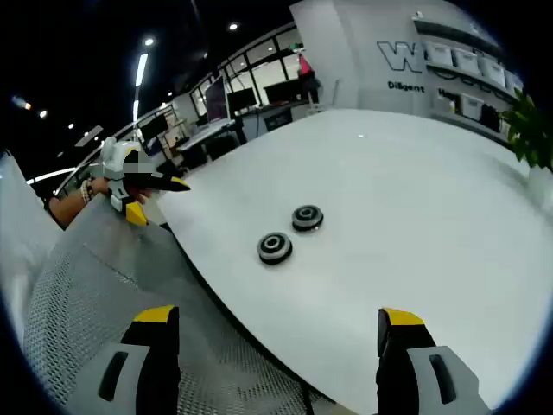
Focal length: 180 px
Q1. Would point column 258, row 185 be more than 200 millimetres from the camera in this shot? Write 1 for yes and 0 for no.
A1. 1

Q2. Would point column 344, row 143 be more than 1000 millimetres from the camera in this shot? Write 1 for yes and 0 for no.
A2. 0

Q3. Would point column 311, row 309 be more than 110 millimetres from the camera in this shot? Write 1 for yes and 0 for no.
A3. 1

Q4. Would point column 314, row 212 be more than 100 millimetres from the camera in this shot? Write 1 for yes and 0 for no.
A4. 1

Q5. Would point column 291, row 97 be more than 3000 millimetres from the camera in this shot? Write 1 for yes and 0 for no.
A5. 0

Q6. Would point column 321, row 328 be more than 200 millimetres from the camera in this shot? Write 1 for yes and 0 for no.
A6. 0

